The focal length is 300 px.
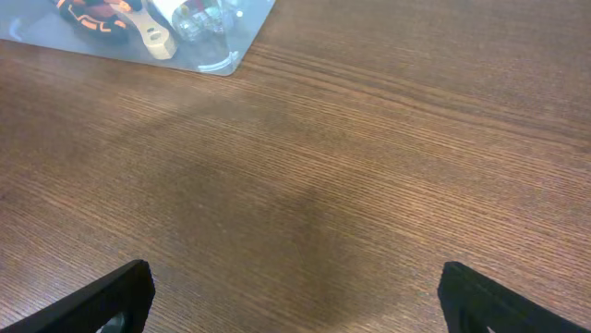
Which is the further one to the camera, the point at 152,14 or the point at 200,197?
the point at 152,14

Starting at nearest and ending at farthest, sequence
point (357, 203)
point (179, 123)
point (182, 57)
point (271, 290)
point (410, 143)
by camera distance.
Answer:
point (271, 290) < point (357, 203) < point (410, 143) < point (179, 123) < point (182, 57)

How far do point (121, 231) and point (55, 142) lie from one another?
0.365 ft

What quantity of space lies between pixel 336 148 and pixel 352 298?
10.2cm

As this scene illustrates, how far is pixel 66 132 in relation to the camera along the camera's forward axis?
249 millimetres

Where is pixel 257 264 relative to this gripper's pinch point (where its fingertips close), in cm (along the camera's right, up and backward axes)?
(-2.2, -2.5, -8.8)

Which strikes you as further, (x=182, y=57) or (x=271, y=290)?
(x=182, y=57)

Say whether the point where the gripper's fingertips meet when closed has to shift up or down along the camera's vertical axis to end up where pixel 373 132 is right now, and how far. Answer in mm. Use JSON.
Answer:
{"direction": "up", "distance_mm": 59}

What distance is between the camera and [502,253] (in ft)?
0.577

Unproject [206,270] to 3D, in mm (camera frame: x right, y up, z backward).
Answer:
(-53, -64, -183)

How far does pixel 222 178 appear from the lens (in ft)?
0.710

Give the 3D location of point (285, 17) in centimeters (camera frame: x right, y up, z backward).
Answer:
(-0.7, 15.4, -31.0)

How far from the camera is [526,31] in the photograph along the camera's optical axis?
0.273 metres

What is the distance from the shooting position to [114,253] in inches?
7.59

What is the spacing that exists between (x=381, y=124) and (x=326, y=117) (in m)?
0.043

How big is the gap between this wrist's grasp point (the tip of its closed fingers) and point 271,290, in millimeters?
89

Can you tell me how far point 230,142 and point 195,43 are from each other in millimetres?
114

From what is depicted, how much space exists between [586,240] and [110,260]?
29.2 centimetres

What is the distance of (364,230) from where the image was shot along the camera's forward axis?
18.9 centimetres

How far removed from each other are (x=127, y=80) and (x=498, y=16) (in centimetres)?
35.9

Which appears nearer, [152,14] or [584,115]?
[584,115]

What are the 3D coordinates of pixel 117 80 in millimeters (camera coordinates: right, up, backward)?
(-164, 79, -278)

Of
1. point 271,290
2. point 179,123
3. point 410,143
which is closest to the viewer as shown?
point 271,290

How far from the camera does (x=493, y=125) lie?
0.731 ft

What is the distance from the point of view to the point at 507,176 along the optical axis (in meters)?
0.201

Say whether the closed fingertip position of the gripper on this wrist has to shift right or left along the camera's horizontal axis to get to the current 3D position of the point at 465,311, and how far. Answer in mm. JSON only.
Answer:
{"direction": "right", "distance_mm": 47}

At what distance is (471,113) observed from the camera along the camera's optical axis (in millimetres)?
230
